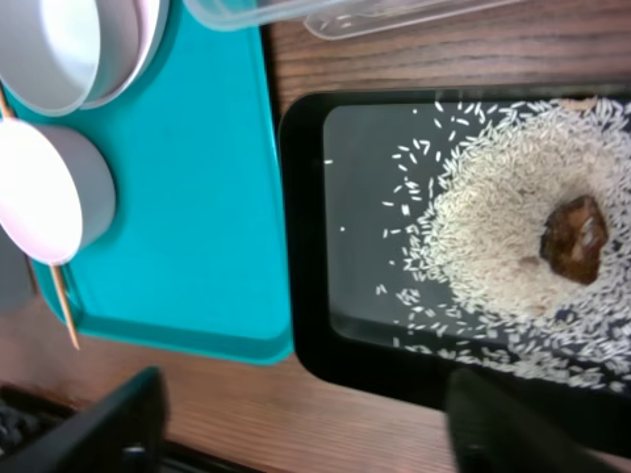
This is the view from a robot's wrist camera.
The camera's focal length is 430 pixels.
### I need to know which of the white bowl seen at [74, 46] and the chopsticks is closer to the gripper fingertips.
Go with the white bowl.

### I need to know which of the black tray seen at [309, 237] and the white plate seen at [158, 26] is closer to the gripper fingertips.
Go with the black tray.

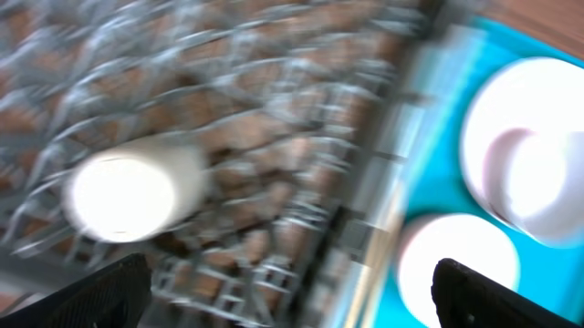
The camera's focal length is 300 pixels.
### I need to know which of the white cup and the grey dishwasher rack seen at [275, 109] is closer to the gripper fingertips.
Go with the white cup.

